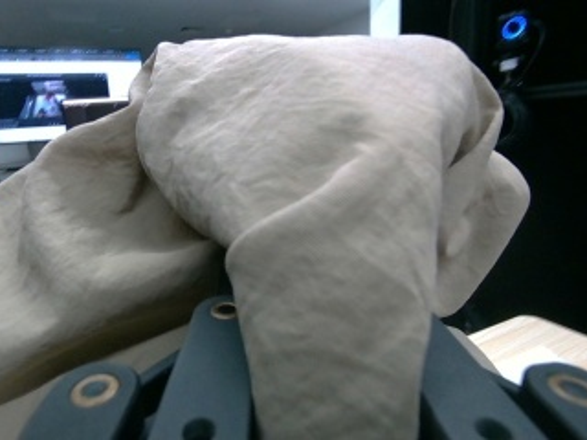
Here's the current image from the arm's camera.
For this image, determine the depth of the point at (578, 351). Give it in centimetres. A rough figure will do. Reply in plain English.
=> From where the picture was taken, the point at (578, 351) is about 64 centimetres away.
Estimate depth: the point at (547, 338). Give it in centimetres. A rough figure will do. Reply in plain English.
=> In camera coordinates, the point at (547, 338) has a depth of 68 centimetres.
Determine whether the point at (582, 345) or the point at (400, 422) is closer to the camera. Reply in plain English.
=> Depth-wise, of the point at (582, 345) and the point at (400, 422), the nearer is the point at (400, 422).
What's the as-the-crow-flies distance from the point at (400, 422) to the point at (578, 351)? Give it in centimetres. A rough figure will do. Reply in plain English.
=> The Euclidean distance from the point at (400, 422) to the point at (578, 351) measures 74 centimetres.
